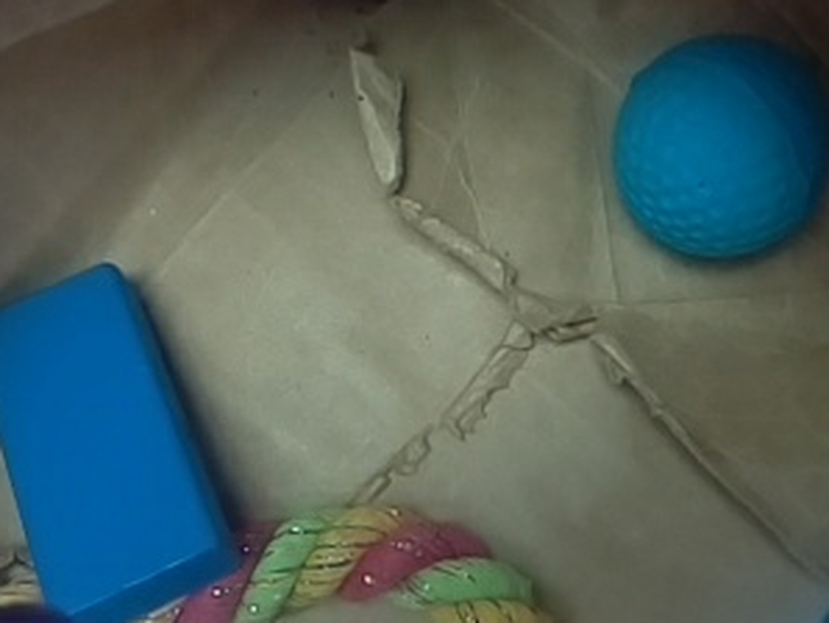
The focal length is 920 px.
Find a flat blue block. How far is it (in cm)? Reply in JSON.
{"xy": [95, 446], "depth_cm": 15.4}
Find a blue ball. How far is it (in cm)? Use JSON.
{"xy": [727, 151], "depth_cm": 15.7}
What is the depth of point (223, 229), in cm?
18.4
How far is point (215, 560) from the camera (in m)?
0.15
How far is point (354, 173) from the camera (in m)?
0.19
